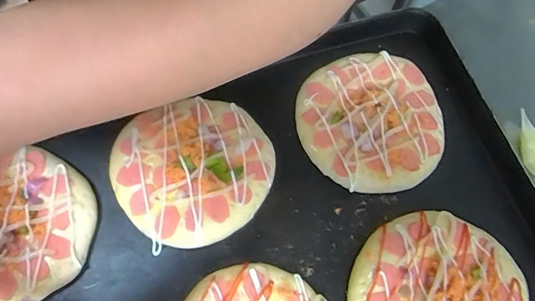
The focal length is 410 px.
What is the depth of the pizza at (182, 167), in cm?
39.7
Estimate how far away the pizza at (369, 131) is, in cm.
42.5
